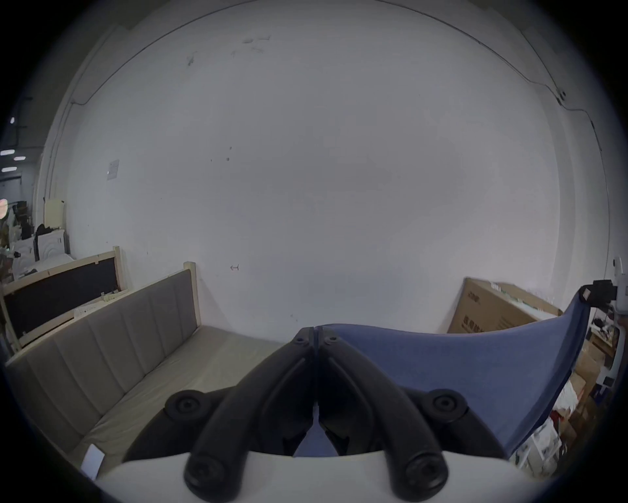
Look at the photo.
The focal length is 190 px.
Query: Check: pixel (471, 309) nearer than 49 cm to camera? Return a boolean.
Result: False
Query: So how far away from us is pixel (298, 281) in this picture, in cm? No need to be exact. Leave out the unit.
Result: 89
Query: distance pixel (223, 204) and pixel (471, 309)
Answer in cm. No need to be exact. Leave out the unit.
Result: 140
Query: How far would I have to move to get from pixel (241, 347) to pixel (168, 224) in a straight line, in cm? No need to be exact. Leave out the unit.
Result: 83
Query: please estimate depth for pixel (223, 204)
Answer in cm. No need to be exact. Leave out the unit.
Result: 84
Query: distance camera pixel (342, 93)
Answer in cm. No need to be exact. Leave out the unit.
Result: 69
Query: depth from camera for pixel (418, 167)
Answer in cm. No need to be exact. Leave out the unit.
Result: 74
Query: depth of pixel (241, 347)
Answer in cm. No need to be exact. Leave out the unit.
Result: 84
